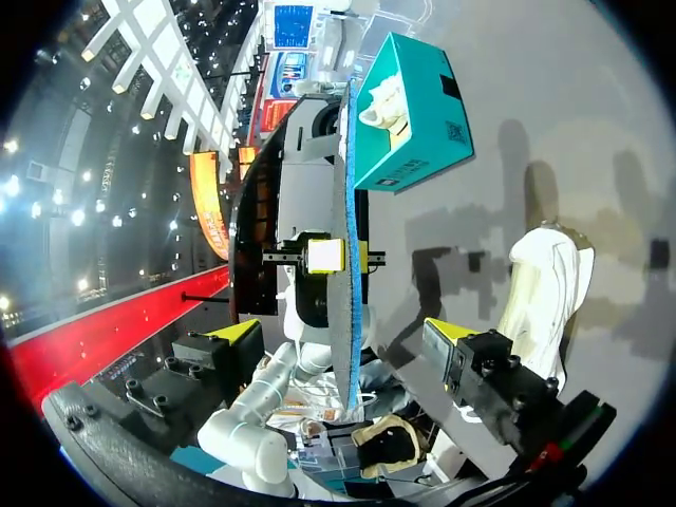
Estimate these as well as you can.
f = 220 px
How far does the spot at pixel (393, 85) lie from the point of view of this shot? 436 millimetres.
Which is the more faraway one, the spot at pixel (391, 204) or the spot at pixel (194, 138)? The spot at pixel (194, 138).
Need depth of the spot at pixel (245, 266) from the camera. 2521 millimetres.
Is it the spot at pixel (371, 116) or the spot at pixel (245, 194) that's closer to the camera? The spot at pixel (371, 116).
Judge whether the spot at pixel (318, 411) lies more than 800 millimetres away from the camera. Yes.
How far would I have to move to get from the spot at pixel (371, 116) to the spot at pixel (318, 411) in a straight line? 1418 millimetres.
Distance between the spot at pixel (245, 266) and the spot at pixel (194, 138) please 5787 millimetres.
